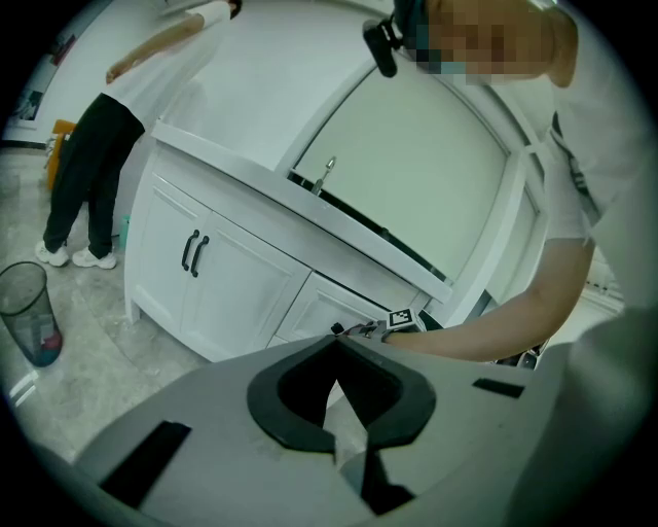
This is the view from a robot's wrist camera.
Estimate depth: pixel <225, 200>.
Roughly 31.4 centimeters.

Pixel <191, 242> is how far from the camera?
Roughly 32.6 centimeters.

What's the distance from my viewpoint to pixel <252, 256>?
Roughly 35.2 centimeters.

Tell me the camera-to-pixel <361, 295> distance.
Roughly 39.9 centimeters.

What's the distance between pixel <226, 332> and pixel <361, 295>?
Roughly 41.6 centimeters.

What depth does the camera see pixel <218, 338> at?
Roughly 40.0 centimeters.

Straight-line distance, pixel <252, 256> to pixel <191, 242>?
Roughly 18.1 centimeters.

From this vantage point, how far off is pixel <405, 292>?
Roughly 40.3 centimeters.

